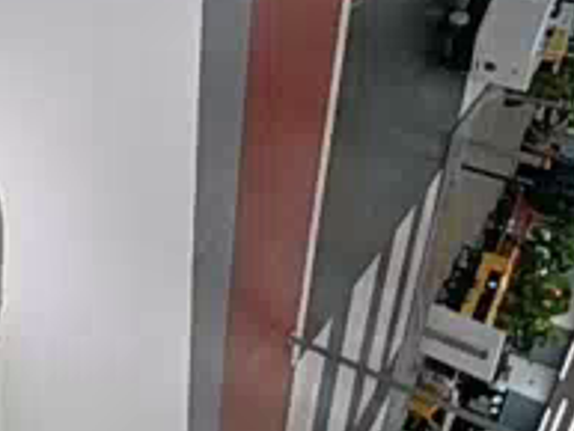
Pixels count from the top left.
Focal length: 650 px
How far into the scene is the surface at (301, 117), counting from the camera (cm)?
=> 288.4 cm.
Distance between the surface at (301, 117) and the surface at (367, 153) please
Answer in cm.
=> 123.1 cm.
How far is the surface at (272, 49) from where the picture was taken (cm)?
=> 237.7 cm.
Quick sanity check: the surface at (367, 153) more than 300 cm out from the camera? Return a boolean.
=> True
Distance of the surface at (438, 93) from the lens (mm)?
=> 5550 mm.
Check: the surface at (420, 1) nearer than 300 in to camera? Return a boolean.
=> True
